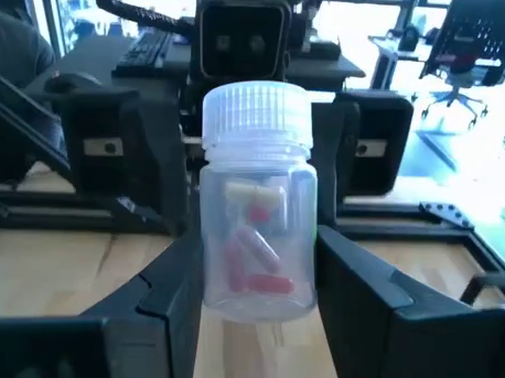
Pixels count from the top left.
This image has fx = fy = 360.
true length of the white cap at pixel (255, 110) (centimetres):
3
